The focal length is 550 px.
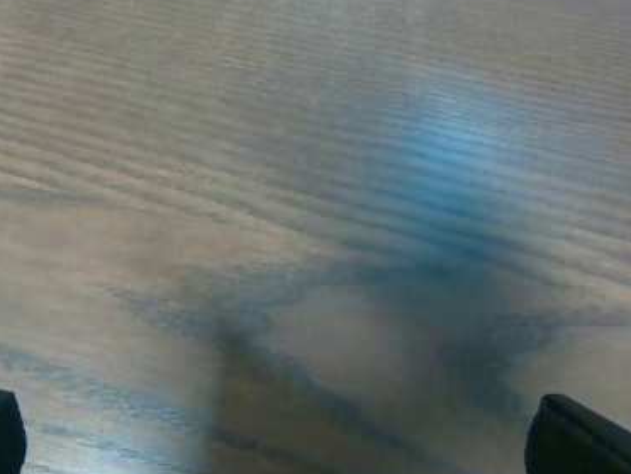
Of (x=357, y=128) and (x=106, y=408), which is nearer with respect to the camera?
(x=106, y=408)

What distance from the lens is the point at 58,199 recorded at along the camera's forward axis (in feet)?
0.71

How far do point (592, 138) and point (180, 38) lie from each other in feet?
0.62

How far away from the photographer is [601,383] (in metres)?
0.20

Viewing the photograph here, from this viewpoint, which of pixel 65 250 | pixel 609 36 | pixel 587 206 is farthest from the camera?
pixel 609 36

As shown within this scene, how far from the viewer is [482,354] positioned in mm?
204

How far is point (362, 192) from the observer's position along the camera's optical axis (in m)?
0.23

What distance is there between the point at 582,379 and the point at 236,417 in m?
0.12

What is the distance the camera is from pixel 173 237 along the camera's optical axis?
214 mm

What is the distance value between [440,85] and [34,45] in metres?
0.19

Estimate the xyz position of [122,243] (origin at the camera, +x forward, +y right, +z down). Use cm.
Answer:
(21.1, -7.6, 0.3)

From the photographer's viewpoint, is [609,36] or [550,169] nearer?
[550,169]

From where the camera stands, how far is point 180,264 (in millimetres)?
210

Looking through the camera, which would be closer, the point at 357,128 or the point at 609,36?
the point at 357,128

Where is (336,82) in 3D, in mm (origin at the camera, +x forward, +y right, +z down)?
(247, 9, -69)

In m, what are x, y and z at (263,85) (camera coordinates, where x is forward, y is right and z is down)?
(0.244, -0.024, -0.068)

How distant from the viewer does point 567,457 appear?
0.287ft

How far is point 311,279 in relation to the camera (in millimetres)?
211

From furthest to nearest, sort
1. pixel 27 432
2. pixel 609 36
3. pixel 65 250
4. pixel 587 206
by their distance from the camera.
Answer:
pixel 609 36
pixel 587 206
pixel 65 250
pixel 27 432

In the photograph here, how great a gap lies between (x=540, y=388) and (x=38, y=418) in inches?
6.92

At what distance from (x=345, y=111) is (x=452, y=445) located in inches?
5.47

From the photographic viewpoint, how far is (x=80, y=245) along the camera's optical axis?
0.21 metres

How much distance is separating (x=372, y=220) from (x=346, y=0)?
117 millimetres
